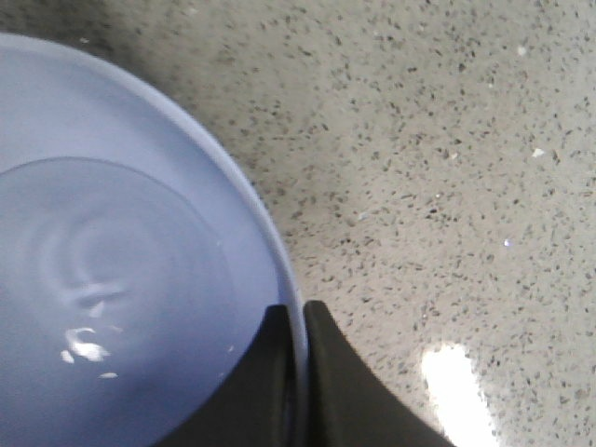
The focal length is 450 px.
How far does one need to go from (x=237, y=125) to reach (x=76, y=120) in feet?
0.189

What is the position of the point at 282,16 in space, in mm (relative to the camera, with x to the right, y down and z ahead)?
(-7, -76, 177)

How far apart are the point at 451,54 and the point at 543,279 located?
98 mm

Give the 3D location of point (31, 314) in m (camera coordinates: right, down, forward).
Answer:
(-0.093, 0.034, 0.158)

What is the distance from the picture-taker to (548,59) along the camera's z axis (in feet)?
0.608

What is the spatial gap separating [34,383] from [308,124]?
0.133 metres

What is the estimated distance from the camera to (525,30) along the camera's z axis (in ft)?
0.605

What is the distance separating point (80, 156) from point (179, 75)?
49 millimetres

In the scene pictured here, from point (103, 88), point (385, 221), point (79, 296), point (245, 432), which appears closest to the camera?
point (245, 432)

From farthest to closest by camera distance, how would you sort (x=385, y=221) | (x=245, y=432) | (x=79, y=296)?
(x=385, y=221) → (x=79, y=296) → (x=245, y=432)

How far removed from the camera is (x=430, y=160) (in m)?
0.183

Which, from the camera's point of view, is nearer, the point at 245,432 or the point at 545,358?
the point at 245,432

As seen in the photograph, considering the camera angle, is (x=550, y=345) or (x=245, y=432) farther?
(x=550, y=345)

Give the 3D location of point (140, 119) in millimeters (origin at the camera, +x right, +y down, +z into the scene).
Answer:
(-50, -29, 141)

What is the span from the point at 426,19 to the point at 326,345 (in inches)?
5.68

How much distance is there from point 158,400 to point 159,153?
0.086 m

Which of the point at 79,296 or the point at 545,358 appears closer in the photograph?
the point at 79,296

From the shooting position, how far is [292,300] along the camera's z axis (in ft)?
0.453

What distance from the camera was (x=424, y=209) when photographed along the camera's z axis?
18.3cm

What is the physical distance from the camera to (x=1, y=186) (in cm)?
15.0

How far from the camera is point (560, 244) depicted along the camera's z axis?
0.187 metres

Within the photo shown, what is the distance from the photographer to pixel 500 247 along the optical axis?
7.31 inches

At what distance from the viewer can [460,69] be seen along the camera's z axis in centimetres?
18.3
